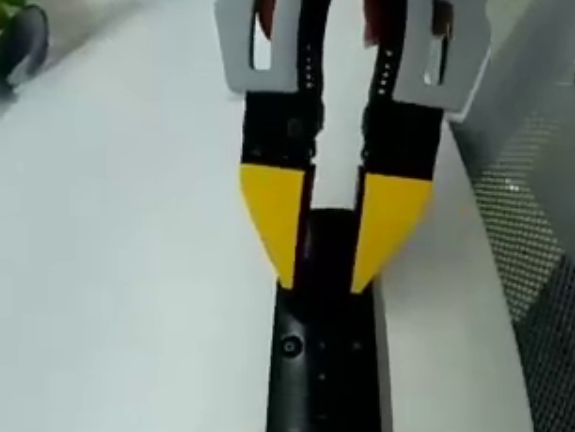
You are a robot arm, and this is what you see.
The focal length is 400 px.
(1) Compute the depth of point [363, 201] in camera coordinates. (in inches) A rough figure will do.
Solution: 5 inches
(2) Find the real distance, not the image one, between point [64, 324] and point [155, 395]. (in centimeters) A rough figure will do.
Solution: 6 centimeters
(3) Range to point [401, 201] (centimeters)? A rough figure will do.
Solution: 12 centimeters
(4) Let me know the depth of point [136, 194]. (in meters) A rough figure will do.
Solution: 0.22 meters
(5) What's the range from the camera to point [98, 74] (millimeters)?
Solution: 359 millimeters
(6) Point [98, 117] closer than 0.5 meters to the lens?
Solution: yes
